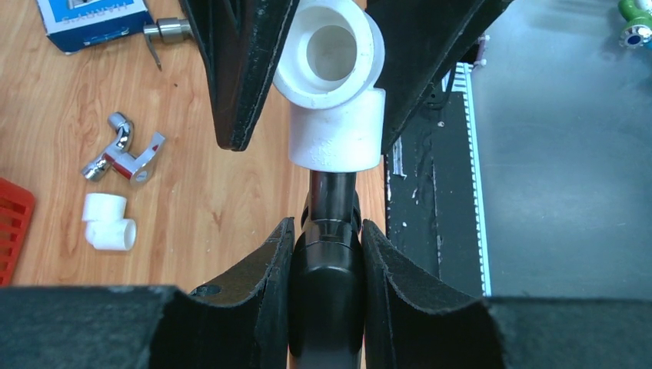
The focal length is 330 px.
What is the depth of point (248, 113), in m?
0.105
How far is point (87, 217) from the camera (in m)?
0.338
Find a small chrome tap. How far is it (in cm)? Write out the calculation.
Location: (134, 168)
Edges: (106, 147), (152, 170)
Span in pixels = √((152 − 106)² + (170 − 147)²) = 51 px
Physical span ≈ 5.5 cm
Depth = focal length × physical span ÷ span in pixels = 330 × 5.5 ÷ 51 = 35.6 cm
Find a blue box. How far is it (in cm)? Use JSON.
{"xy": [84, 23], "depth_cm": 38.8}
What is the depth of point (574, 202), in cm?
45.4
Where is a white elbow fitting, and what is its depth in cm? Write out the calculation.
Location: (109, 228)
Edges: (109, 194), (109, 250)
Span in pixels = 250 − 194 = 56 px
Physical span ≈ 5.8 cm
Depth = focal length × physical span ÷ span in pixels = 330 × 5.8 ÷ 56 = 34.2 cm
